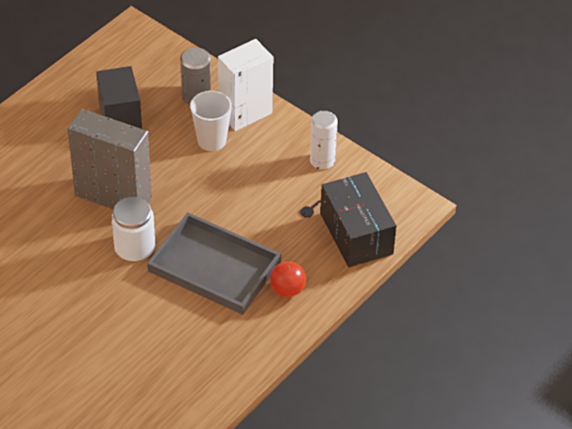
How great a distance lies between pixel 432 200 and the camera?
3.65 metres

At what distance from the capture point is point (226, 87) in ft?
12.16

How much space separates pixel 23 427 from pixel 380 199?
33.78 inches

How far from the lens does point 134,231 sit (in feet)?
11.33

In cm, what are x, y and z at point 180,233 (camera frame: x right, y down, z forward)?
(-22.0, 4.0, 357.3)

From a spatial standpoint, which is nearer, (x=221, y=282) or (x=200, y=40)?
(x=221, y=282)

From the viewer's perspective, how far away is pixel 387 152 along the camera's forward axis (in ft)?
16.39

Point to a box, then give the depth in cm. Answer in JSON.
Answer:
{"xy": [247, 83], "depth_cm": 368.5}

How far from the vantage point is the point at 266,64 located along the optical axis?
12.082 ft

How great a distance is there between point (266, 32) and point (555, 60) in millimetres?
889

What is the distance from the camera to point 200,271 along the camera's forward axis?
351.2 cm

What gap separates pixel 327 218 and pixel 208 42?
181.3cm

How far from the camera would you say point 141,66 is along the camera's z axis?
389.8cm

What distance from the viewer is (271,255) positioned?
3.52 metres

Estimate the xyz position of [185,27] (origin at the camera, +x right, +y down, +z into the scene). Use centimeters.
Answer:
(-31.1, -57.9, 532.0)

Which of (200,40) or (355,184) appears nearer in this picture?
(355,184)

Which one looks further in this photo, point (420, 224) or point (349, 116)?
point (349, 116)

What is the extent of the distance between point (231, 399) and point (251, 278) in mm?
297
